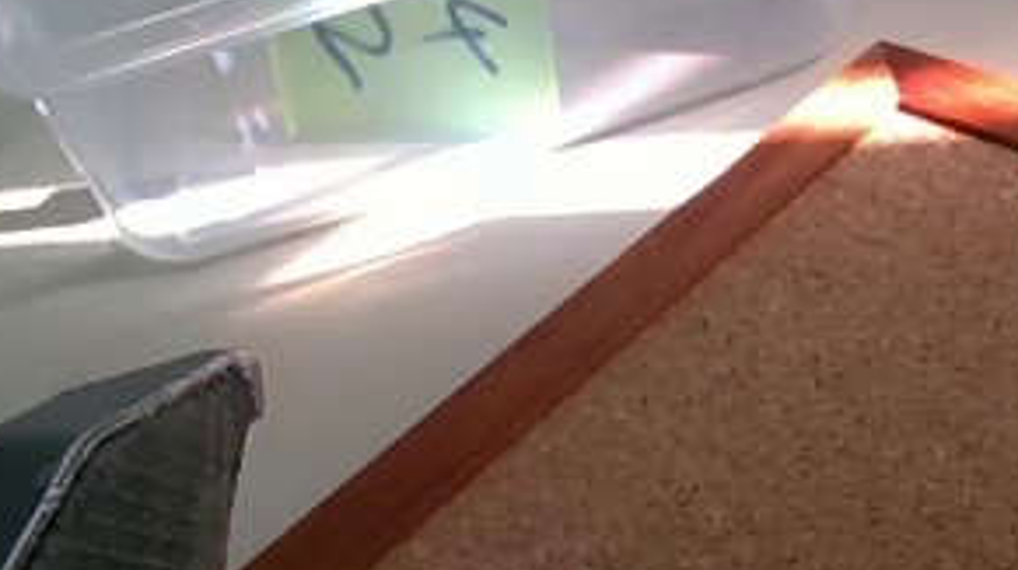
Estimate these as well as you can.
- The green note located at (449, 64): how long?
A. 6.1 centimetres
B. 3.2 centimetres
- A
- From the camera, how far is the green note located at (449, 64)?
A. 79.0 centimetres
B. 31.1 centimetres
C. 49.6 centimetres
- B
